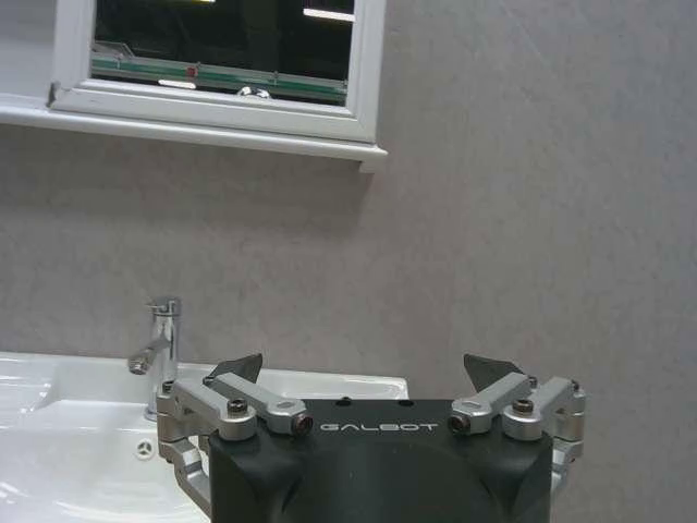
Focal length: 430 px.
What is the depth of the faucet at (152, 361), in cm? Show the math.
Real size ~ 19.3 cm
Endpoints: (149, 420), (156, 299)
Apparent size = sqrt((156 - 149)**2 + (420 - 299)**2) = 121 px
Distance from the camera = focal length * real size / apparent size = 430 * 19.3 / 121 = 68.6 cm
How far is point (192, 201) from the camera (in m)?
0.727
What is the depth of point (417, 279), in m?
0.766
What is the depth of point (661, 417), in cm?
79.7
